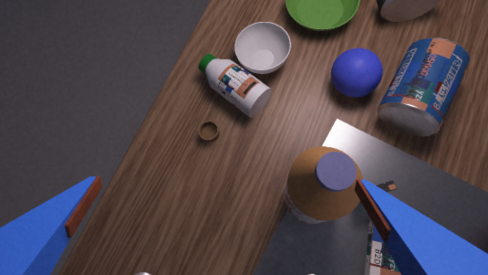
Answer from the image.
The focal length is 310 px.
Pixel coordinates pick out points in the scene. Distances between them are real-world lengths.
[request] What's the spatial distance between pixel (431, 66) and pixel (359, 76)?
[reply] 8.2 cm.
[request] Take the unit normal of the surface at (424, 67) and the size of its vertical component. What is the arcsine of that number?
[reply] 67°.
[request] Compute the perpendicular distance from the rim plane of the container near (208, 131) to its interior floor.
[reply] 1.3 cm.
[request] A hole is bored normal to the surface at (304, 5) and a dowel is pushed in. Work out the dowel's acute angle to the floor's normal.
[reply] 1°.
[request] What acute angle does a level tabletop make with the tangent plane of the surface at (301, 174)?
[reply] 60°.
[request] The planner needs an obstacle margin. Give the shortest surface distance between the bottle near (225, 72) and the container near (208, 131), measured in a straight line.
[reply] 3.6 cm.
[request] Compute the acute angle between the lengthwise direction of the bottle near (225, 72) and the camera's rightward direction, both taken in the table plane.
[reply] 41°.
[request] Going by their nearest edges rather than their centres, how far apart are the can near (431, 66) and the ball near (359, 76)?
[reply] 1.2 cm.
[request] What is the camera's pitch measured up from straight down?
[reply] 17°.
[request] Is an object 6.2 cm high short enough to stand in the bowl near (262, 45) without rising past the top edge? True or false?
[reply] False.
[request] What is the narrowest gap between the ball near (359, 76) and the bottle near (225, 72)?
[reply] 8.5 cm.
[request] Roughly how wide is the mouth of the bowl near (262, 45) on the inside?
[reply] 7.9 cm.
